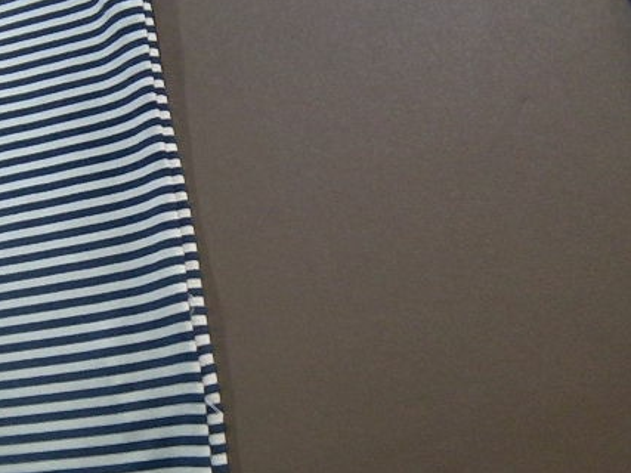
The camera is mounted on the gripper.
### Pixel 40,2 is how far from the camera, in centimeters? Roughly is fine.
Pixel 40,2 sits about 27 centimeters away.

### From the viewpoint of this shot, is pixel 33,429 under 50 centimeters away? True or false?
true

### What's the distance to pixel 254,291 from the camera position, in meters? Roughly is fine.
Its depth is about 0.23 meters.

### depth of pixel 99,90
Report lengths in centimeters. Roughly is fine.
Close to 26 centimeters.

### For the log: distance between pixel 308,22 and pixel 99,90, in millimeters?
~82 millimeters

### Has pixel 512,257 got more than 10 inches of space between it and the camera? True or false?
false

